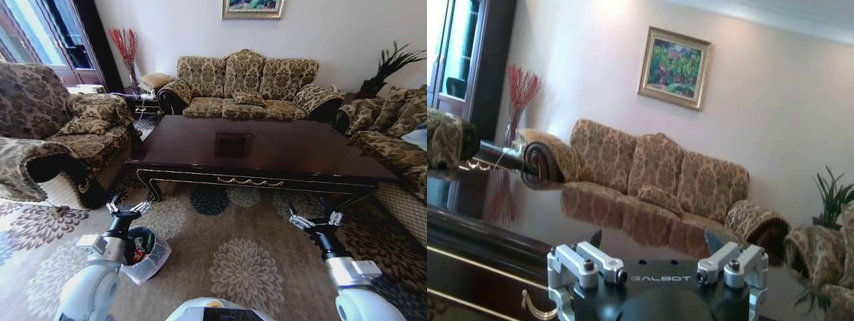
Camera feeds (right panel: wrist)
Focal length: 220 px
Roughly how far is the spot at (646, 20) from the tabletop seen at (527, 215) in the actual scene? Answer in a sentence.
Answer:
I get 8.3 feet.
The tabletop seen at (527, 215) and the spot at (695, 87): which of them is farther from the lens? Answer in a sentence.
Answer:
The spot at (695, 87) is further.
Which of the spot at (646, 20) and the spot at (462, 285) is at the front, depth-wise? Tell me briefly.
Answer:
The spot at (462, 285), it seems.
Can you tell if the spot at (462, 289) is closer to the camera than the spot at (648, 55)? Write 1 for yes and 0 for no.
Answer:
1
Along the viewing direction, how far away is the spot at (785, 211)? Answer in a sentence.
Answer:
The spot at (785, 211) sits about 8.6 feet away.
If I'm looking through this camera, how far away is the spot at (768, 53)? Tell me briefly.
Answer:
Estimated at 8.8 feet.
